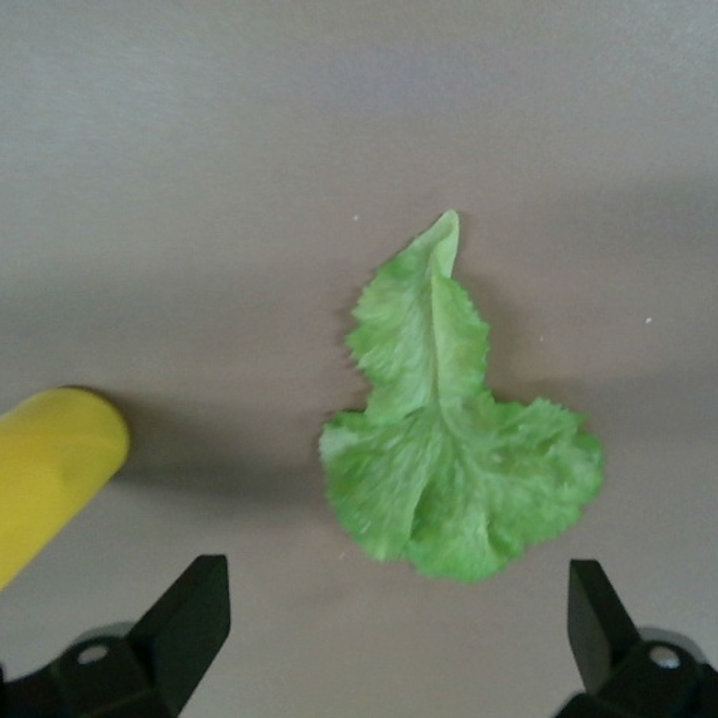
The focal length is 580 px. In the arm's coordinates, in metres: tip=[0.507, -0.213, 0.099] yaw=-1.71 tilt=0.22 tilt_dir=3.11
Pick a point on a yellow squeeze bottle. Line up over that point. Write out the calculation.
Yellow squeeze bottle: at (35, 464)
Where the gripper would land: (409, 430)
Gap right in the image: about -0.133 m
Gap up in the image: about 0.011 m (measured in the arm's xy plane; from this camera angle, the point appears below the landing spot)
Image right, in the arm's axes = (cos(yaw), sin(yaw)) = (cos(-1.71), sin(-1.71)) = (-0.139, -0.990)
Image up, in the arm's axes = (-sin(yaw), cos(yaw)) = (0.990, -0.139)
Move = gap right * image right + gap up * image up = -0.133 * (-0.139, -0.990) + 0.011 * (0.990, -0.139) = (0.029, 0.130) m
Target = tip + move = (0.507, -0.213) + (0.029, 0.130) = (0.536, -0.083) m
Distance to move = sqrt(0.029^2 + 0.130^2) = 0.133 m
Lined up already (within 0.02 m)? 0.133 >= 0.02, so no
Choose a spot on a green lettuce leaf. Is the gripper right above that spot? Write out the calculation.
Green lettuce leaf: at (449, 477)
Where the gripper would land: (409, 430)
Gap right in the image: about 0.016 m
Gap up in the image: about -0.024 m
Image right, in the arm's axes = (cos(yaw), sin(yaw)) = (cos(-1.71), sin(-1.71)) = (-0.139, -0.990)
Image up, in the arm's axes = (-sin(yaw), cos(yaw)) = (0.990, -0.139)
Move = gap right * image right + gap up * image up = 0.016 * (-0.139, -0.990) + (-0.024) * (0.990, -0.139) = (-0.026, -0.013) m
Target = tip + move = (0.507, -0.213) + (-0.026, -0.013) = (0.481, -0.226) m
Distance to move = sqrt((-0.026)^2 + (-0.013)^2) = 0.029 m
Lined up (within 0.02 m)? 0.029 >= 0.02, so no
